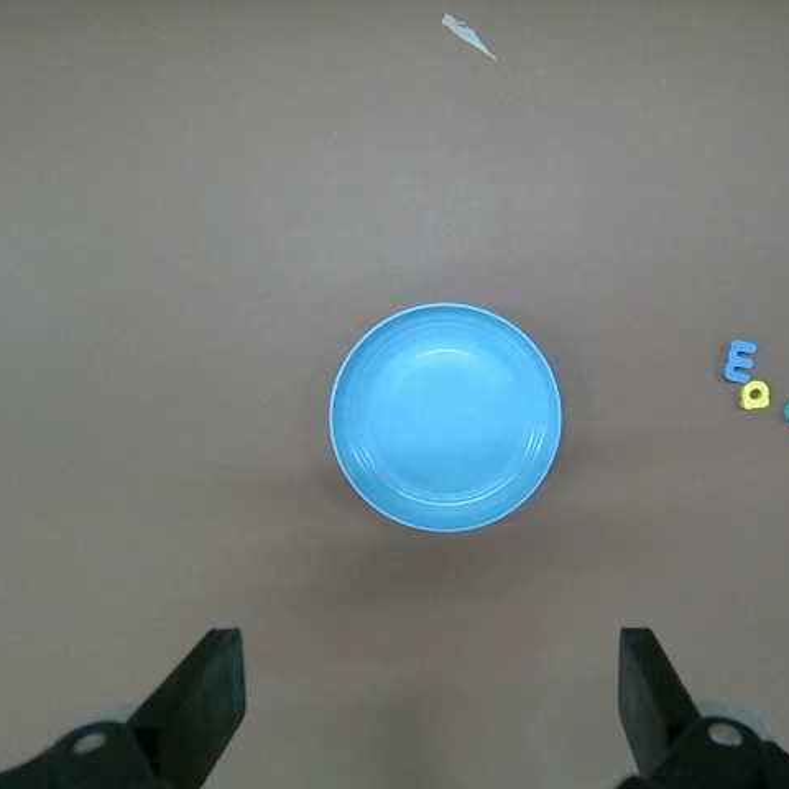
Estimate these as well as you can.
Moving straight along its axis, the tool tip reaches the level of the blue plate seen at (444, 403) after 15.7 inches.
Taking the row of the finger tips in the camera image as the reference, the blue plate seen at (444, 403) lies above it.
